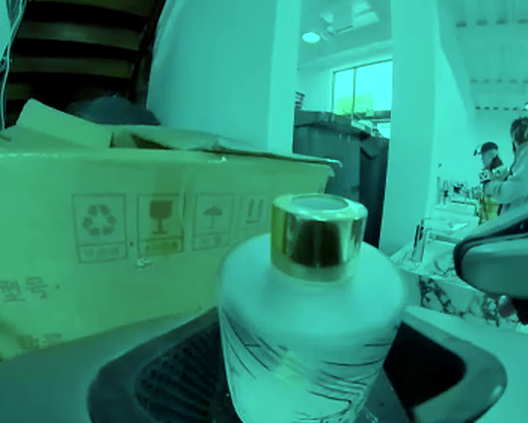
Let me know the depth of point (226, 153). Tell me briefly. The camera sees point (226, 153) at a depth of 25.7 cm.
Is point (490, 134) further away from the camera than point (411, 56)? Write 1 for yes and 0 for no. 1
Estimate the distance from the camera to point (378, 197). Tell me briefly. The z-distance from the camera to point (378, 197) is 133.8 cm.
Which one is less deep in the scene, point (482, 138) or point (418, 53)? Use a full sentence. Of point (482, 138) and point (418, 53), nearest the camera position is point (418, 53).
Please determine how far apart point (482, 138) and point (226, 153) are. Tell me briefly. The estimated distance from point (226, 153) to point (482, 138) is 639.7 cm.
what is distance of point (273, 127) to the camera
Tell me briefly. The photo places point (273, 127) at a depth of 58.9 cm.
